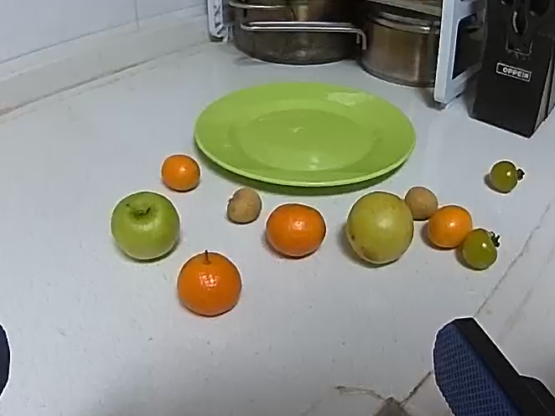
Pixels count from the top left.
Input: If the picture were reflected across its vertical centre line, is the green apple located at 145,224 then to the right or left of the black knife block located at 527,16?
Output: Right
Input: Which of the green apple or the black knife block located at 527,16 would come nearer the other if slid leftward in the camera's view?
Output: The black knife block
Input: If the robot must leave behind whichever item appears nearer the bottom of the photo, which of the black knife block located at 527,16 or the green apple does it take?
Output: The black knife block
